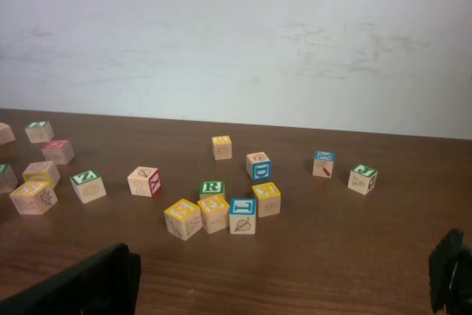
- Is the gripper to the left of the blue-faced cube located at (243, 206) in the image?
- No
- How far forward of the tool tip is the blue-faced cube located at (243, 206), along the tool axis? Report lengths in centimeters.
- 21.3 cm
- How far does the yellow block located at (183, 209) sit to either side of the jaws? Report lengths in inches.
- 4.1 in left
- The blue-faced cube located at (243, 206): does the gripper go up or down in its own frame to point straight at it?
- Down
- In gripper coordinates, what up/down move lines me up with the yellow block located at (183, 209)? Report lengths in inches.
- 4.8 in down
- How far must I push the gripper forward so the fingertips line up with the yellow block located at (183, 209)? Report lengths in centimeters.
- 20.4 cm
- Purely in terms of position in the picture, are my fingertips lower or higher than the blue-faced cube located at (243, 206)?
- Lower
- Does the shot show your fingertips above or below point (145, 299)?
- Above
